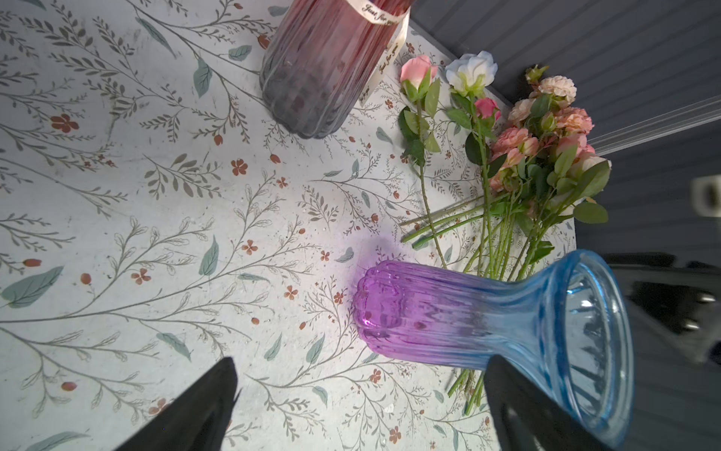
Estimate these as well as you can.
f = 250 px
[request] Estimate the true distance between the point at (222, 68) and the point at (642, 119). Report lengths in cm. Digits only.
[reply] 94.1
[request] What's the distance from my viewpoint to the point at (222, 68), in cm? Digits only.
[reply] 27.1
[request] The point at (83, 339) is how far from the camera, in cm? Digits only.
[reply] 19.1
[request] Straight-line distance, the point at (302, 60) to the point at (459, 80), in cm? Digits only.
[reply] 34.1
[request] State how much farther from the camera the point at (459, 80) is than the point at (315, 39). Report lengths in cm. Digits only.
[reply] 25.0
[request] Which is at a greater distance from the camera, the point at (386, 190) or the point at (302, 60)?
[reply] point at (386, 190)
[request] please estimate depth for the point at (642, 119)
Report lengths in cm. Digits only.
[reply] 63.8
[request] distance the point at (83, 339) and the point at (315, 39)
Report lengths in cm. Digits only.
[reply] 27.8
